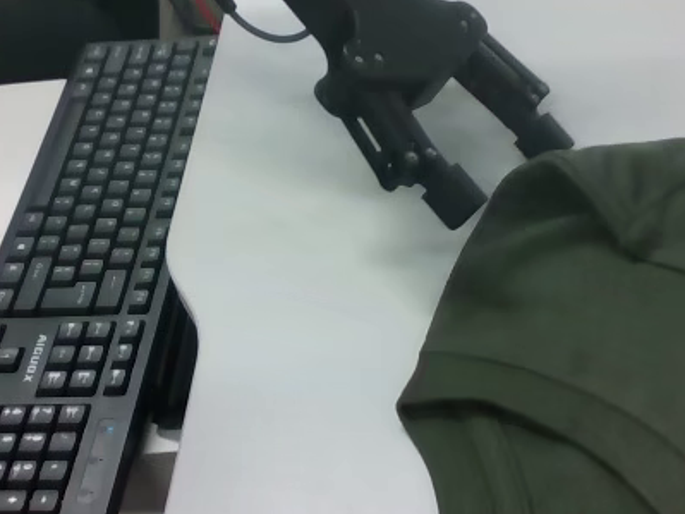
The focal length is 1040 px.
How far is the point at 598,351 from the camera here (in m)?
0.37

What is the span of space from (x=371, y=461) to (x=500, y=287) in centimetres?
8.4

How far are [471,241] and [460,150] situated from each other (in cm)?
5.8

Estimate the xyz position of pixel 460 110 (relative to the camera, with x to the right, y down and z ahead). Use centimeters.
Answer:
(5.3, -6.5, 46.5)

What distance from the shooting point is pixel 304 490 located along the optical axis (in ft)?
1.16

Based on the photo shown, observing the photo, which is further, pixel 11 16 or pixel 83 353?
pixel 11 16

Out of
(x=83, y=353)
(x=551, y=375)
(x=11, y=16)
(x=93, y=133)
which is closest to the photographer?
(x=551, y=375)

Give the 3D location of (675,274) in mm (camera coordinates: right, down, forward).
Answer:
(123, 6, 385)

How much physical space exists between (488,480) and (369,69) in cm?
15.0

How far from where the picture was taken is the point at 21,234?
27.97 inches

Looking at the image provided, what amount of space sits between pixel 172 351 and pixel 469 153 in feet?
0.89

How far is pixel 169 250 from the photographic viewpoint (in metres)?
0.44

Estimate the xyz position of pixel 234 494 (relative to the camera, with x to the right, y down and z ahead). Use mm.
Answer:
(-37, 81, 358)

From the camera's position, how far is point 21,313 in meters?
0.66

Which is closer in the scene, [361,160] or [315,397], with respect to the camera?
[315,397]

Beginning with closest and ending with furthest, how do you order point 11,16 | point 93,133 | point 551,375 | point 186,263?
point 551,375 → point 186,263 → point 93,133 → point 11,16

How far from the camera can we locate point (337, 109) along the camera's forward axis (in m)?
0.40

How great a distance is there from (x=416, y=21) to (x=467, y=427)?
0.15 meters

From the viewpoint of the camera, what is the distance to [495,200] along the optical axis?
41.5cm

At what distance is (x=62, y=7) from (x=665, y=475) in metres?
0.80

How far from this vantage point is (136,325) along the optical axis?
642mm

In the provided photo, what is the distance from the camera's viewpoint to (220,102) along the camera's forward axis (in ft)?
1.62

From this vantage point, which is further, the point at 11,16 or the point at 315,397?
the point at 11,16
